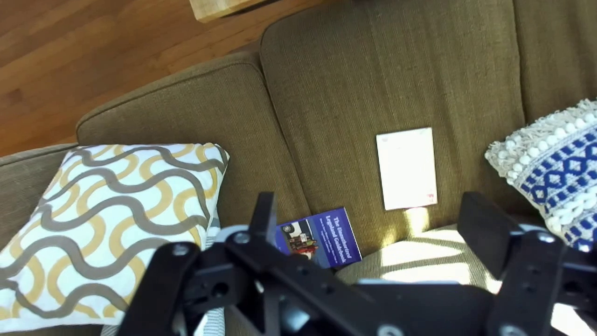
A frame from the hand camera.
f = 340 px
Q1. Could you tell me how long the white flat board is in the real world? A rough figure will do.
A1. ~0.19 meters

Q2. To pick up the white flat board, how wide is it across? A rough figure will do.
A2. ~0.13 meters

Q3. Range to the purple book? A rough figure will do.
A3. ~0.89 meters

